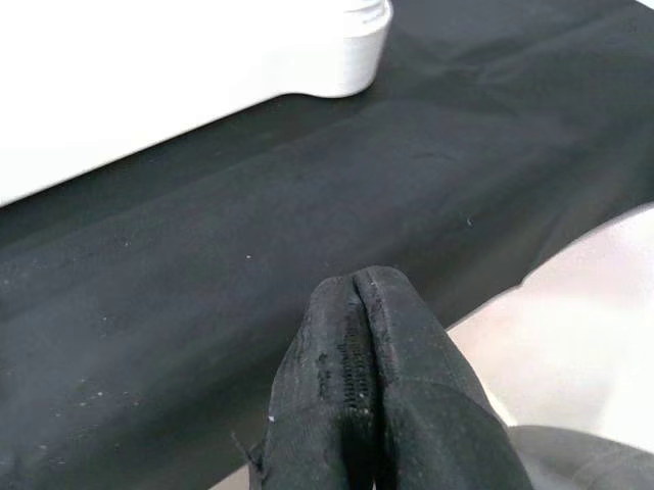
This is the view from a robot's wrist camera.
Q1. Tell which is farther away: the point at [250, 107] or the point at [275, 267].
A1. the point at [250, 107]

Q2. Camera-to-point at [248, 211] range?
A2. about 22.2 cm

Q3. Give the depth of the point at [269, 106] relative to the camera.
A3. about 26.7 cm

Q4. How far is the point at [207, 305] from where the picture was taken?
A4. about 19.1 cm

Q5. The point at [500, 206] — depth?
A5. about 25.0 cm

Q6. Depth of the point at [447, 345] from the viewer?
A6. about 7.0 cm

